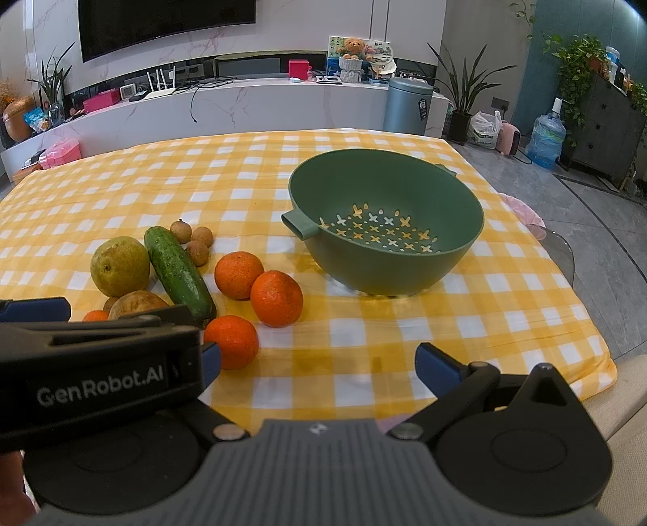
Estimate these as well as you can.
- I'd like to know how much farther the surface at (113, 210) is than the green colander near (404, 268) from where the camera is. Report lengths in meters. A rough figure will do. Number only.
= 0.15
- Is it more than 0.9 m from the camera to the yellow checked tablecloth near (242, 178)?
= no
